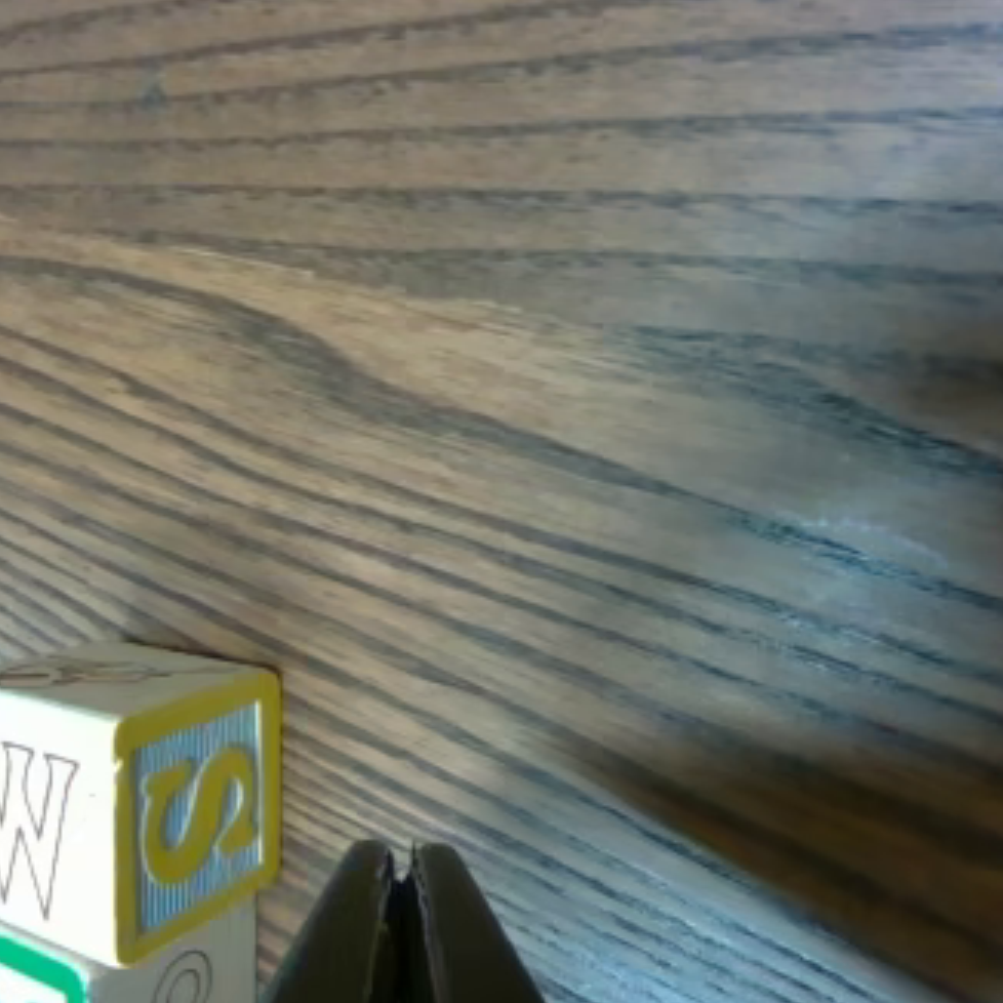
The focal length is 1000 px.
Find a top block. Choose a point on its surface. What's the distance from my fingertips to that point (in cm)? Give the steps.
Where the fingertips would meet: pixel (395, 900), depth ≈ 9.5 cm
Top block: pixel (109, 739), depth ≈ 10.8 cm
Forward = object depth - fingertip depth = 10.8 - 9.5 = 1.3 cm
Right of the fingertips ≈ -3.1 cm
Down from the fingertips ≈ -1.3 cm
Distance = √(forward² + right² + down²) = √(1.3² + (-3.1)² + (-1.3)²) = 3.6 cm
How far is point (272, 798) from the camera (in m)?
0.13
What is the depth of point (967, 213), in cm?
8.8
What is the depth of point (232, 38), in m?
0.13
